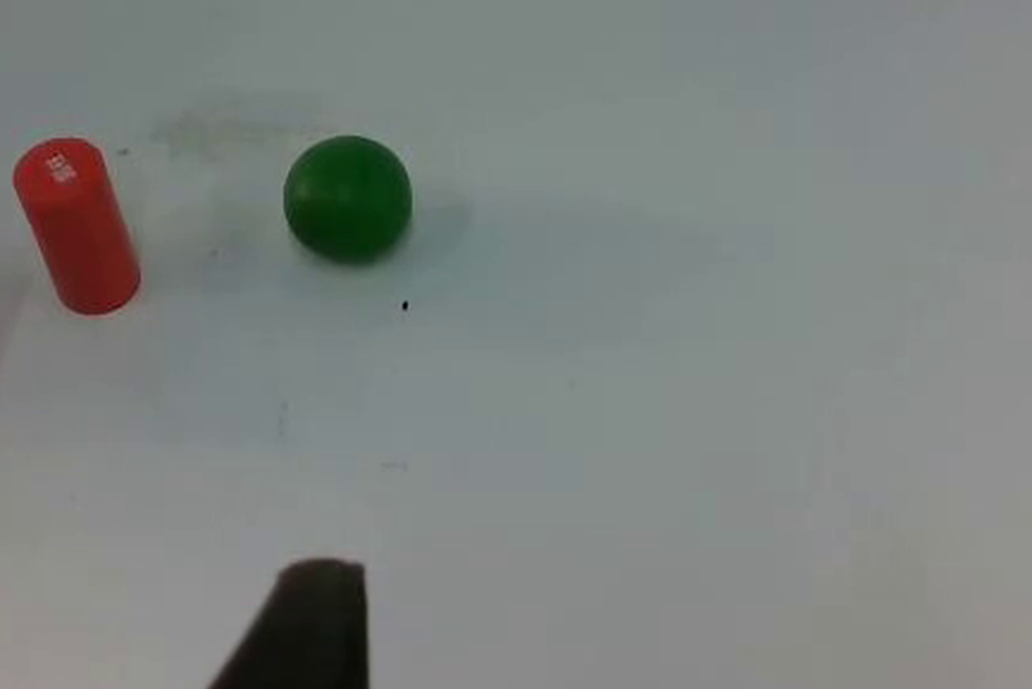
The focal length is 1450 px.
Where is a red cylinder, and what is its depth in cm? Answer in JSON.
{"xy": [63, 182], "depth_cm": 45.9}
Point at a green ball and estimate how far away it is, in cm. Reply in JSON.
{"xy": [349, 187], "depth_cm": 48.9}
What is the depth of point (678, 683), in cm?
40.7
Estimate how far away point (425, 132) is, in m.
0.553
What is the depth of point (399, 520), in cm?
44.4
